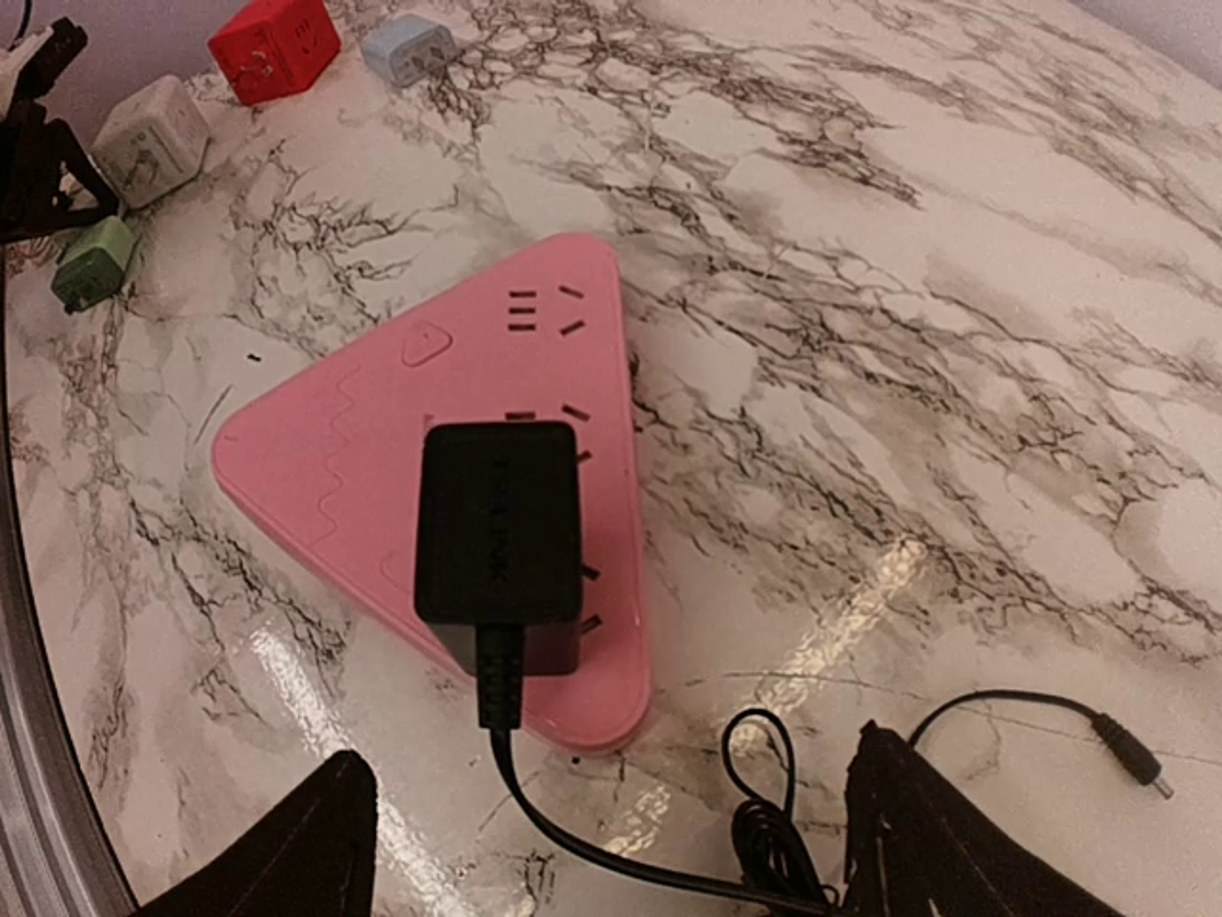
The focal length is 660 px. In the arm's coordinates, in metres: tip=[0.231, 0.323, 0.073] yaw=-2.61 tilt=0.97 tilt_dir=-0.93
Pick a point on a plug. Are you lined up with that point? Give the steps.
Plug: pixel (499, 530)
Where the gripper would land, going straight down: (643, 789)
Gap right in the image ≈ -0.013 m
Gap up in the image ≈ 0.039 m
Image right, in the arm's axes = (cos(yaw), sin(yaw)) = (cos(-2.61), sin(-2.61)) = (-0.862, -0.507)
Image up, in the arm's axes = (-sin(yaw), cos(yaw)) = (0.507, -0.862)
Move = gap right × image right + gap up × image up = -0.013 × (-0.862, -0.507) + 0.039 × (0.507, -0.862) = (0.031, -0.027) m
New position = tip + move = (0.231, 0.323) + (0.031, -0.027) = (0.262, 0.296) m
Length of the move = √(0.031² + (-0.027)²) = 0.041 m
Lined up (within 0.02 m)? 0.041 ≥ 0.02, so no
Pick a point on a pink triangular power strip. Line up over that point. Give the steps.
Pink triangular power strip: pixel (316, 459)
Where the gripper would land, going straight down: (643, 789)
Gap right in the image ≈ -0.076 m
Gap up in the image ≈ 0.076 m
Image right, in the arm's axes = (cos(yaw), sin(yaw)) = (cos(-2.61), sin(-2.61)) = (-0.862, -0.507)
Image up, in the arm's axes = (-sin(yaw), cos(yaw)) = (0.507, -0.862)
Move = gap right × image right + gap up × image up = -0.076 × (-0.862, -0.507) + 0.076 × (0.507, -0.862) = (0.104, -0.027) m
New position = tip + move = (0.231, 0.323) + (0.104, -0.027) = (0.335, 0.296) m
Length of the move = √(0.104² + (-0.027)²) = 0.107 m
Lined up before moving (within 0.02 m)? 0.107 ≥ 0.02, so no
